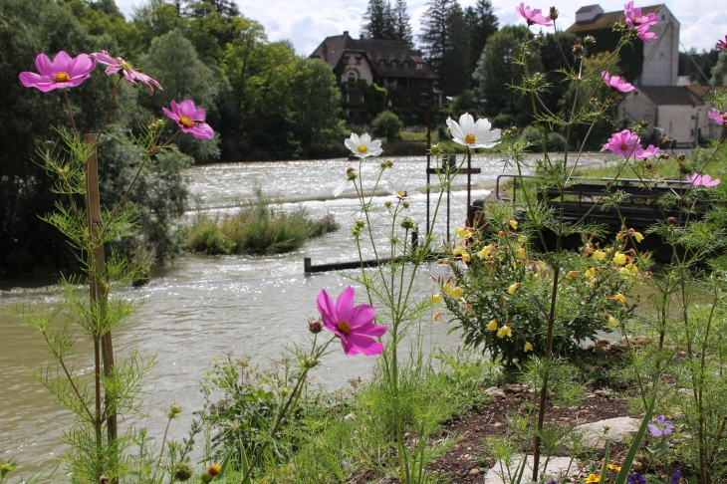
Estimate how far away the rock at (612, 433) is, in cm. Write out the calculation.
Edges: (581, 438), (639, 426)
Actual span: about 24.5 cm
Span in the image = sqrt((639 - 581)^2 + (438 - 426)^2) = 59 px
Focal length: about 650 px
Depth = focal length * actual span / span in the image = 650 * 24.5 / 59 = 269.9 cm
